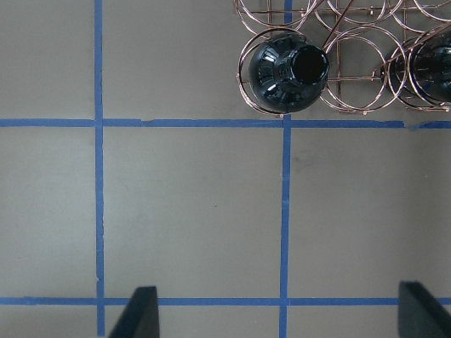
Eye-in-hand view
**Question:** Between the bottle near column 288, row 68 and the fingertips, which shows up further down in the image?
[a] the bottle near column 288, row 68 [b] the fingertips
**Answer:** b

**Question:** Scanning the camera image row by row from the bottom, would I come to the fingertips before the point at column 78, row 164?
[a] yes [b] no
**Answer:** a

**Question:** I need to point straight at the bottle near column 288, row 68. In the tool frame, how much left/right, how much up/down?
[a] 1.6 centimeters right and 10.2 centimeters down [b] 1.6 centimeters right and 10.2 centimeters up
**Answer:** b

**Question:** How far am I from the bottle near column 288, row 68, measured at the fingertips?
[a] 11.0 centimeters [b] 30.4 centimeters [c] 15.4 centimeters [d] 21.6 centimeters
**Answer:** c

